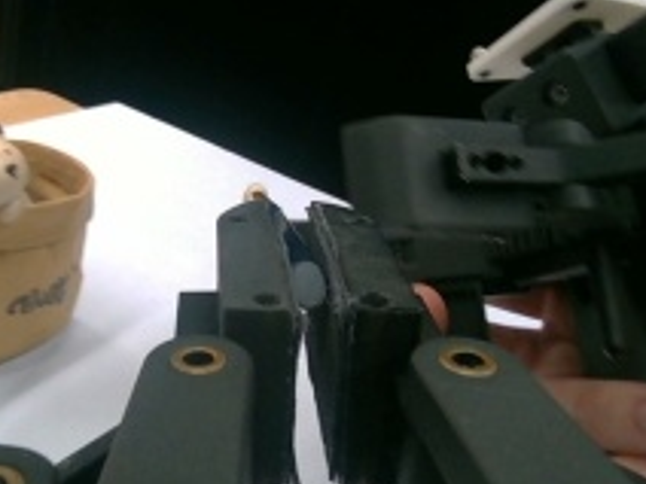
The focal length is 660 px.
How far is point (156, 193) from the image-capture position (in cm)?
46.7

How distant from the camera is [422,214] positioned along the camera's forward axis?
0.543 ft

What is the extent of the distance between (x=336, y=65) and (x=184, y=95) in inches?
11.91

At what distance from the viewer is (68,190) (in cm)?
29.5

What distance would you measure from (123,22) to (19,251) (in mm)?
1055

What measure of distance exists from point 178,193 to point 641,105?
336 mm

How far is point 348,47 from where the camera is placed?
91.6 cm

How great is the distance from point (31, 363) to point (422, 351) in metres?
0.25

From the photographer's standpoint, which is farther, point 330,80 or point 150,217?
point 330,80

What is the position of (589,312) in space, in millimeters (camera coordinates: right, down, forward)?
(77, 21, 207)

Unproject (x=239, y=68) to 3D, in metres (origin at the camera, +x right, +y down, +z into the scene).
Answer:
(-0.132, -0.270, 1.024)

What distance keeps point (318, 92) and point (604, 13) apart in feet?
2.48

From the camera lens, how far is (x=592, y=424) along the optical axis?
18.6 cm

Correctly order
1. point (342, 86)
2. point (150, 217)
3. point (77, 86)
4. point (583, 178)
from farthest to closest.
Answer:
point (77, 86) → point (342, 86) → point (150, 217) → point (583, 178)

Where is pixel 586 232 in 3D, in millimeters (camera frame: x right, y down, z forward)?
(68, -2, 185)

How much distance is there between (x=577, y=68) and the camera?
0.20m

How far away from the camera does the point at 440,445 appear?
6.9cm

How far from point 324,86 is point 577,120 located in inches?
29.87

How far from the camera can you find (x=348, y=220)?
112 millimetres

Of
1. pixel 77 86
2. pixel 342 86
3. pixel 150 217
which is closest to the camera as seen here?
pixel 150 217

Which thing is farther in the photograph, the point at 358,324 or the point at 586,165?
the point at 586,165

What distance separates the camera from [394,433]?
0.279 feet

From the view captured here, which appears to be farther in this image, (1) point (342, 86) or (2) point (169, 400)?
(1) point (342, 86)
